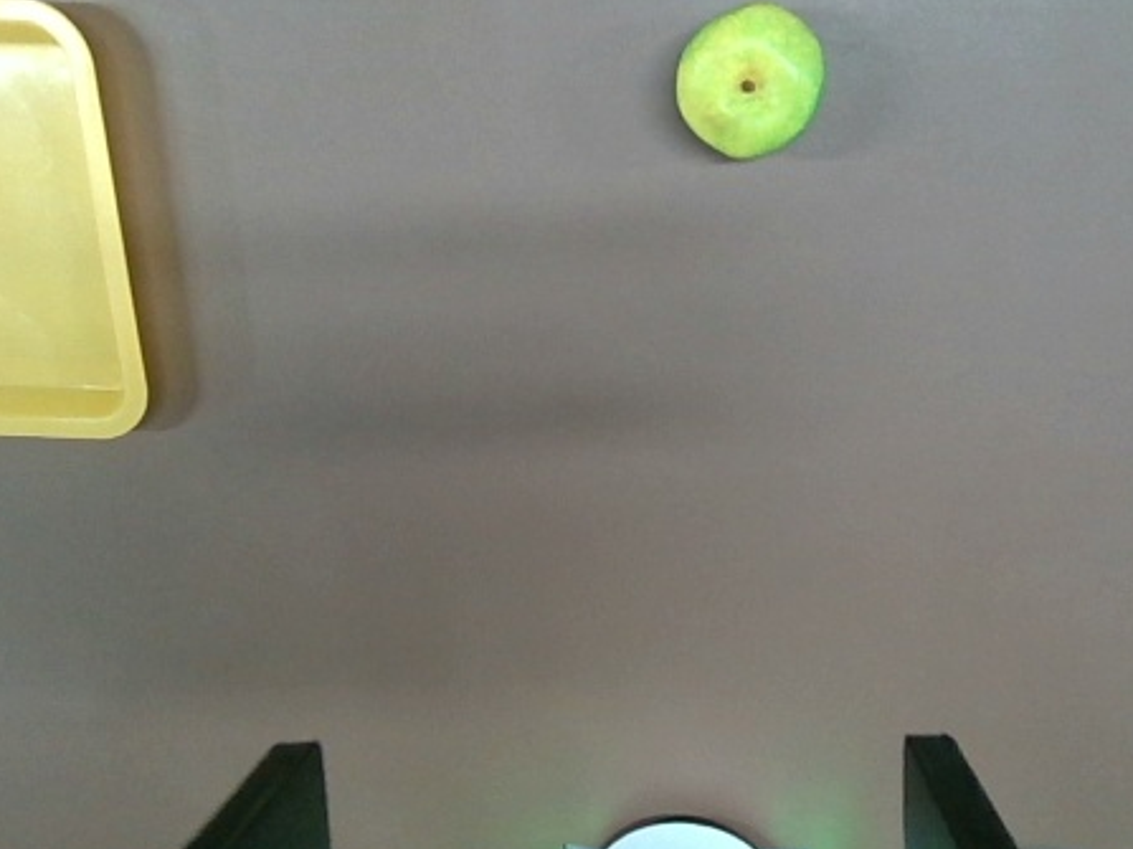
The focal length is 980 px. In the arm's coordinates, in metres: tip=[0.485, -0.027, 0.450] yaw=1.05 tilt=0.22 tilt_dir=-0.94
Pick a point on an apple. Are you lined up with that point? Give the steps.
Apple: at (751, 77)
Spot straight below the gripper: (720, 265)
Gap right in the picture ≈ 0.018 m
Gap up in the picture ≈ 0.109 m
Picture right, in the arm's axes = (cos(yaw), sin(yaw)) = (cos(1.05), sin(1.05)) = (0.498, 0.867)
Picture up, in the arm's axes = (-sin(yaw), cos(yaw)) = (-0.867, 0.498)
Move = gap right × picture right + gap up × picture up = 0.018 × (0.498, 0.867) + 0.109 × (-0.867, 0.498) = (-0.086, 0.070) m
Goal = tip + move = (0.485, -0.027) + (-0.086, 0.070) = (0.399, 0.043) m
Distance to move = √((-0.086)² + 0.070²) = 0.111 m
Lined up (within 0.02 m)? 0.111 ≥ 0.02, so no
